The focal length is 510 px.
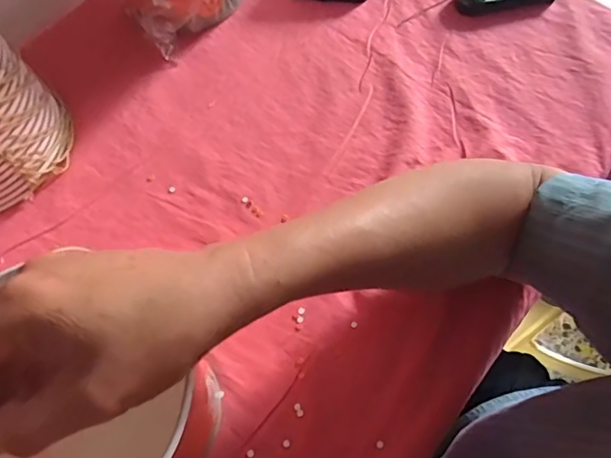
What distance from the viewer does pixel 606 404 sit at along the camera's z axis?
307 millimetres

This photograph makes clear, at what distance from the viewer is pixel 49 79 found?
0.574 metres

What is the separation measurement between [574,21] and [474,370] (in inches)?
16.24

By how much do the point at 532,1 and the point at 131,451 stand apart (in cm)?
60.1

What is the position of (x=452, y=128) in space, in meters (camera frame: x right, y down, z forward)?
(0.148, -0.101, 0.501)

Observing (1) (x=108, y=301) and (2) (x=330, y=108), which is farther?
(2) (x=330, y=108)

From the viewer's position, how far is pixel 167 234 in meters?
0.482

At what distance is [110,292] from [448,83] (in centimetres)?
41.7

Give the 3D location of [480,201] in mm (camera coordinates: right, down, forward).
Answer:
(121, -19, 344)

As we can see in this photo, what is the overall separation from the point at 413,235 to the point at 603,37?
40.4 cm

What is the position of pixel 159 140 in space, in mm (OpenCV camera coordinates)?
(-147, -90, 532)

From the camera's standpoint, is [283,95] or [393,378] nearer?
[393,378]

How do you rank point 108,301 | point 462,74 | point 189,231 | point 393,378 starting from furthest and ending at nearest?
1. point 462,74
2. point 189,231
3. point 393,378
4. point 108,301

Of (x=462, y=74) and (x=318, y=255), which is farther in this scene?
(x=462, y=74)

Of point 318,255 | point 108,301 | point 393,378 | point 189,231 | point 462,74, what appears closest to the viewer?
point 108,301

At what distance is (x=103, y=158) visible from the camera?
1.712 ft

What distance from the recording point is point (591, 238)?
30.4cm

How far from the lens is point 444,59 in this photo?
0.540m

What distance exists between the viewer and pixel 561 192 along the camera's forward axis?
0.338 m

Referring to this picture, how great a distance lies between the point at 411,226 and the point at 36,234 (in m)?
0.362

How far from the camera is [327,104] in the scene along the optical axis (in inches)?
20.70

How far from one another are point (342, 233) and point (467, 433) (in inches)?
10.32

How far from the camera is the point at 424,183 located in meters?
0.345
